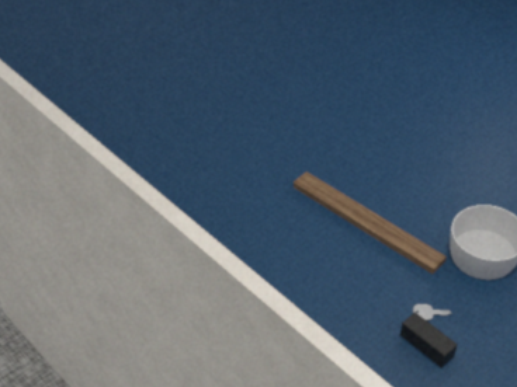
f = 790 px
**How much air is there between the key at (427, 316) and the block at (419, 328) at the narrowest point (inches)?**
0.4

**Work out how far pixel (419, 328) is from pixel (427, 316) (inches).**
2.1

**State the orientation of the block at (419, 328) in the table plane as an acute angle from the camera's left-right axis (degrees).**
48

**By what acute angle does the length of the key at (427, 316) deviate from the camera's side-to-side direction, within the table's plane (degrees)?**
4

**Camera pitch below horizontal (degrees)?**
45

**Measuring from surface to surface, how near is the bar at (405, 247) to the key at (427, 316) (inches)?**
2.4

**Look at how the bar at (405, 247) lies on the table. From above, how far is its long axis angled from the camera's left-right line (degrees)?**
43

